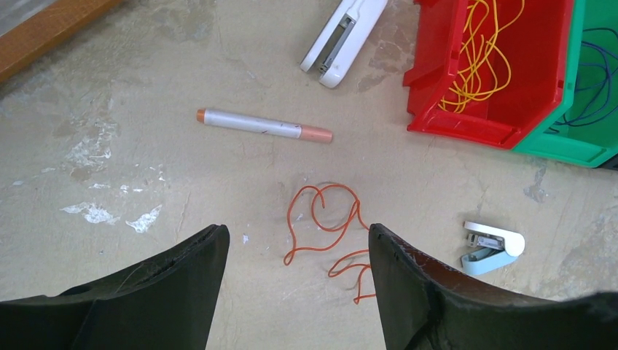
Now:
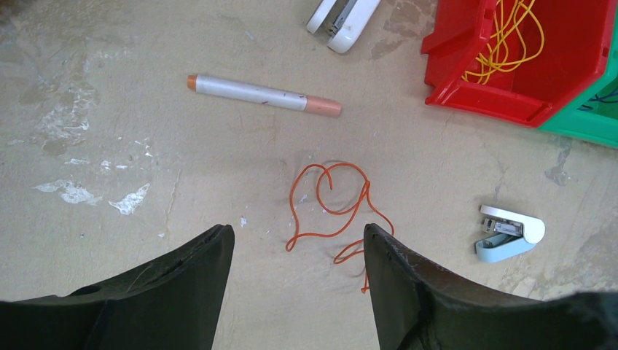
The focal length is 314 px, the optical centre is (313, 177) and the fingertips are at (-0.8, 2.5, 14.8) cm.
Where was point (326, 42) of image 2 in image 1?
[318, 78]
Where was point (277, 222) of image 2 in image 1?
[276, 239]
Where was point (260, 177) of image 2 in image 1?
[260, 198]
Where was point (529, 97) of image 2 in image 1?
[499, 123]
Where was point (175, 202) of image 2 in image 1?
[185, 221]
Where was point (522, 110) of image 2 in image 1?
[495, 134]
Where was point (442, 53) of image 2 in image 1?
[422, 85]
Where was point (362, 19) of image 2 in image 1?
[349, 58]
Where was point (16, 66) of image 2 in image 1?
[52, 105]
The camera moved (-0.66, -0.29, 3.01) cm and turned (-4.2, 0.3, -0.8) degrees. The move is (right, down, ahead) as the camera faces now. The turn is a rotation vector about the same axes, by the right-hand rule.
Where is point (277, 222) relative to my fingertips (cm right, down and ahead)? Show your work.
Match in image 1: (276, 239)
Lens distortion: small
Without the rotation = (276, 239) rotated by (4.2, -0.3, 0.8) degrees = (274, 215)
Parallax in y = 215 - 222 = -7 px, too small to triangulate
Depth by eye ≈ 27.0 cm
Right of the camera = (x - centre x) · depth / focal length = (277 - 313) · 27.0 / 314 = -3.1 cm
Down from the camera = (y - centre y) · depth / focal length = (222 - 177) · 27.0 / 314 = 3.9 cm
Offset = (right, down, depth) - fingertips = (-3.1, 3.9, 27.0) - (-0.8, 2.5, 14.8) = (-2.3, 1.4, 12.2) cm
Would the fingertips close on that exact spot? no
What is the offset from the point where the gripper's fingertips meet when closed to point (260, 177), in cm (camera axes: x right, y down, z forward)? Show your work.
Match in image 1: (260, 198)
Lens distortion: small
Without the rotation = (260, 198) rotated by (4.2, -0.3, 0.8) degrees = (258, 174)
Parallax in y = 174 - 177 = -3 px, too small to triangulate
Depth by eye ≈ 26.3 cm
Right of the camera = (x - centre x) · depth / focal length = (260 - 313) · 26.3 / 314 = -4.4 cm
Down from the camera = (y - centre y) · depth / focal length = (177 - 177) · 26.3 / 314 = 0.0 cm
Offset = (right, down, depth) - fingertips = (-4.4, 0.0, 26.3) - (-0.8, 2.5, 14.8) = (-3.6, -2.5, 11.5) cm
Would the fingertips close on that exact spot? no
